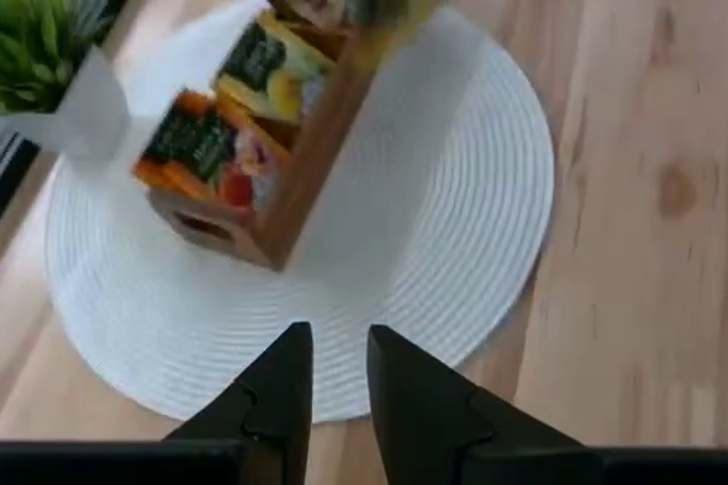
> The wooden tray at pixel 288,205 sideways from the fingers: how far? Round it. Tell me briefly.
2 cm left.
